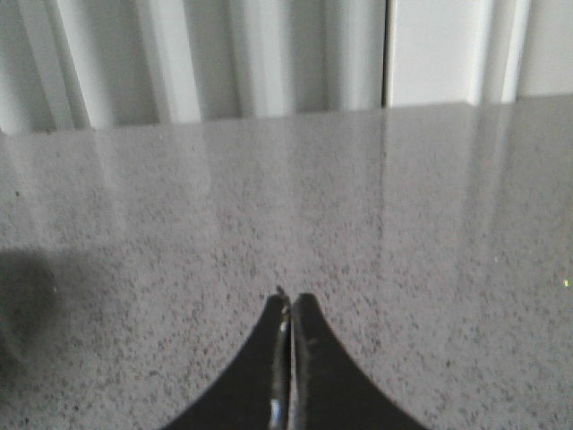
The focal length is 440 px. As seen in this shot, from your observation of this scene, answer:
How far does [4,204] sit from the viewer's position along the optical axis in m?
0.418

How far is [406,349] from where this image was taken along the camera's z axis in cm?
22.3

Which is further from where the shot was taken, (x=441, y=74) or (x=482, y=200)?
(x=441, y=74)

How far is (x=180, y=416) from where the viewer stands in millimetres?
68

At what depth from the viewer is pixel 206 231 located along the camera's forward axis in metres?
0.347

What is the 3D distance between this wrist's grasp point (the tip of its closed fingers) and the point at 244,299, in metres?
0.155

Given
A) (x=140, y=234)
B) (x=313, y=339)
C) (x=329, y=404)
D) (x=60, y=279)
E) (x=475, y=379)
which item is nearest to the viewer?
(x=329, y=404)

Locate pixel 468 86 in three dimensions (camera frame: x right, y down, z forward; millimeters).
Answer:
(261, -174, 646)

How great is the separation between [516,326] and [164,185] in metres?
0.329

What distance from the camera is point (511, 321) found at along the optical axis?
23.6cm

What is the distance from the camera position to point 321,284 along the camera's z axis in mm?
276

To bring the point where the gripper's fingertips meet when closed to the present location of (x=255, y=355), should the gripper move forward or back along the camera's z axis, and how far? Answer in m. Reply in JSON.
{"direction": "back", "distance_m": 0.033}

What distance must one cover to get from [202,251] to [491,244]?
0.203 m

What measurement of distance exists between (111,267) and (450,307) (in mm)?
225

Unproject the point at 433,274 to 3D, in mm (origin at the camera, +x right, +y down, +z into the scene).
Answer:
(91, 43, 278)

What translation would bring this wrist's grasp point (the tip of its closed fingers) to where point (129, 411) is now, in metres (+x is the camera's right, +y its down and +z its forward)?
(-0.074, 0.062, 0.084)

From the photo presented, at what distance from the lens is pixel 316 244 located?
0.320m

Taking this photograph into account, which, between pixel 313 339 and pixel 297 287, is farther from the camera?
pixel 297 287

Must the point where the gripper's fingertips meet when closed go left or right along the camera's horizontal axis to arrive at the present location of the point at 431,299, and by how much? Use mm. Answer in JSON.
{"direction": "right", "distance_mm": 81}

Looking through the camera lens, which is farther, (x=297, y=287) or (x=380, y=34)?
(x=380, y=34)

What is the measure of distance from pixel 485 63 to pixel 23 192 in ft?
1.959

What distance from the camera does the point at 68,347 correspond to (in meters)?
0.241

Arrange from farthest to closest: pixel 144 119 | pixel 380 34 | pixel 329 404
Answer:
pixel 144 119
pixel 380 34
pixel 329 404

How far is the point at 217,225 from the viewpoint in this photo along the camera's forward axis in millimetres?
355

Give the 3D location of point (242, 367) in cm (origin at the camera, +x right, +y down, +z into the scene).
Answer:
(-0.9, 3.0, 8.0)

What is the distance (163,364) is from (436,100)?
0.567 metres

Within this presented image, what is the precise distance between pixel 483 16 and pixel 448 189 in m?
0.335
